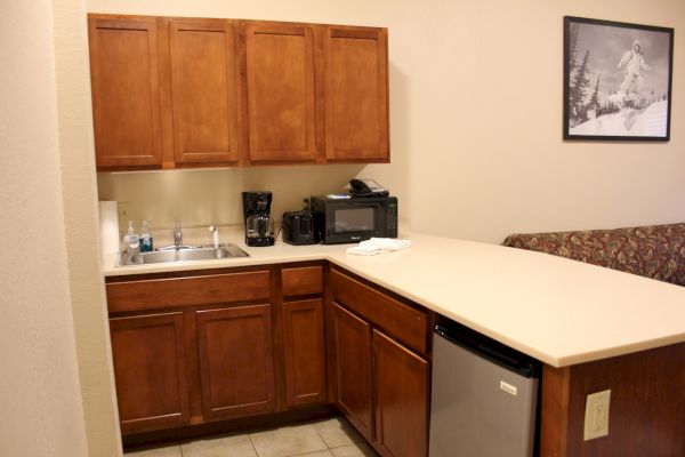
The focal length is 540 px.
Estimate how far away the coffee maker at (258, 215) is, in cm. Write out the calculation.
Edges: (256, 191), (260, 246)
True span ≈ 31.3 cm
Span in the image = √((260 − 256)² + (246 − 191)²) = 55 px
Distance from the camera = focal length × true span ÷ span in the image = 540 × 31.3 ÷ 55 = 307.3 cm
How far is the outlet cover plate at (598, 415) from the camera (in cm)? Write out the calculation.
Edges: (598, 391), (595, 439)
True span ≈ 11.6 cm
Span in the image = √((598 − 595)² + (439 − 391)²) = 48 px
Distance from the camera = focal length × true span ÷ span in the image = 540 × 11.6 ÷ 48 = 130.5 cm
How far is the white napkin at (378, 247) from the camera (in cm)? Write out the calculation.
Edges: (346, 252), (410, 241)
True span ≈ 32.1 cm
Span in the image = √((410 − 346)² + (252 − 241)²) = 65 px
Distance from the camera = focal length × true span ÷ span in the image = 540 × 32.1 ÷ 65 = 266.7 cm
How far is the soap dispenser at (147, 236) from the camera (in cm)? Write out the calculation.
Edges: (144, 220), (146, 252)
True span ≈ 17.2 cm
Span in the image = √((146 − 144)² + (252 − 220)²) = 32 px
Distance from the camera = focal length × true span ÷ span in the image = 540 × 17.2 ÷ 32 = 290.2 cm
